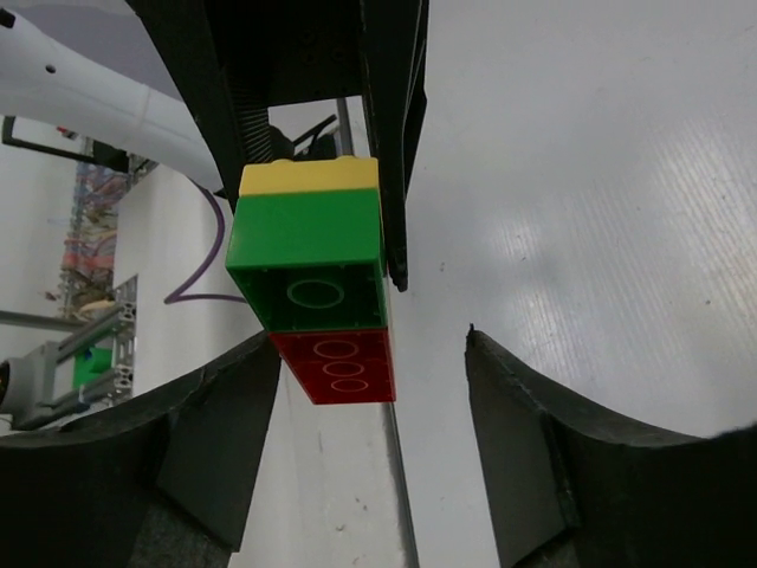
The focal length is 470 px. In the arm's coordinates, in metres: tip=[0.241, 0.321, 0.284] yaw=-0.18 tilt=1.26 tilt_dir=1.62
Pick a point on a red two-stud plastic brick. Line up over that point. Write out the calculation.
Red two-stud plastic brick: at (343, 367)
Where the gripper would land: (371, 339)
Offset right in the image ~ -0.006 m
Offset up in the image ~ -0.009 m
Image right, in the arm's axes = (cos(yaw), sin(yaw)) = (cos(-0.18), sin(-0.18)) = (0.984, -0.179)
Image up, in the arm's axes = (-sin(yaw), cos(yaw)) = (0.179, 0.984)
Move = offset right * image right + offset up * image up = -0.006 * (0.984, -0.179) + (-0.009) * (0.179, 0.984) = (-0.008, -0.008) m
Goal = tip + move = (0.241, 0.321) + (-0.008, -0.008) = (0.233, 0.313) m
Distance to move = sqrt((-0.008)**2 + (-0.008)**2) = 0.011 m
Lined up to begin with (within 0.02 m)? 0.011 < 0.02, so yes
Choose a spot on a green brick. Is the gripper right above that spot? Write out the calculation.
Green brick: at (305, 251)
Where the gripper would land: (371, 339)
Offset right in the image ~ 0.026 m (as if seen from straight overhead; perspective puts the point's pixel left of the landing spot)
Offset up in the image ~ 0.007 m
Image right, in the arm's axes = (cos(yaw), sin(yaw)) = (cos(-0.18), sin(-0.18)) = (0.984, -0.179)
Image up, in the arm's axes = (-sin(yaw), cos(yaw)) = (0.179, 0.984)
Move = offset right * image right + offset up * image up = 0.026 * (0.984, -0.179) + 0.007 * (0.179, 0.984) = (0.027, 0.002) m
Goal = tip + move = (0.241, 0.321) + (0.027, 0.002) = (0.268, 0.323) m
Distance to move = sqrt(0.027**2 + 0.002**2) = 0.027 m
Lined up (within 0.02 m)? 0.027 >= 0.02, so no
